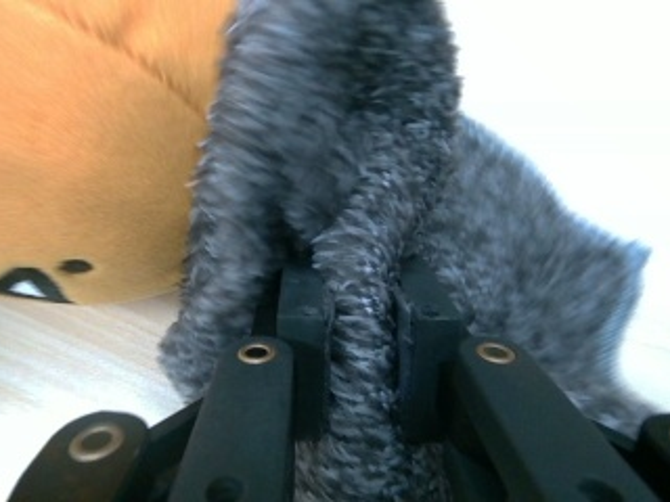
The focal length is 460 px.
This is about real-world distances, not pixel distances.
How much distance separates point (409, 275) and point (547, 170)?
0.308ft

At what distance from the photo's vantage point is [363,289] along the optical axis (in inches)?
3.08

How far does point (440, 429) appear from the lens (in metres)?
0.077

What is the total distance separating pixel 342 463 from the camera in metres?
0.075

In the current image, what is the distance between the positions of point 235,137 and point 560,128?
4.92 inches

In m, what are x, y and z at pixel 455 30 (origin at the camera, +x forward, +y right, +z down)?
(0.179, 0.046, -0.086)

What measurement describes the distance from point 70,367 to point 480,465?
0.406 ft

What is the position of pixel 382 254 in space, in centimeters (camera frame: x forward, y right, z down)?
(8.1, 0.8, 0.1)

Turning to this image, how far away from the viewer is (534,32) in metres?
0.177

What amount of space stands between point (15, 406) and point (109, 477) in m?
0.110

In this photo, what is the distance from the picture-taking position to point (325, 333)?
72 millimetres

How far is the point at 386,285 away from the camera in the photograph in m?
0.081

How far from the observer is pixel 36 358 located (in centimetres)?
13.6

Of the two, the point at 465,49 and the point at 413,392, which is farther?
the point at 465,49

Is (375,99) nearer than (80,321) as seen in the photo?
Yes

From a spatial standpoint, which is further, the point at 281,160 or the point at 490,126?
the point at 490,126

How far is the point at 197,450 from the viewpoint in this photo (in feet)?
0.163

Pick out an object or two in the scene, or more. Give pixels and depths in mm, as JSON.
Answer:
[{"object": "grey fur", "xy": [359, 210], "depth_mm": 83}]
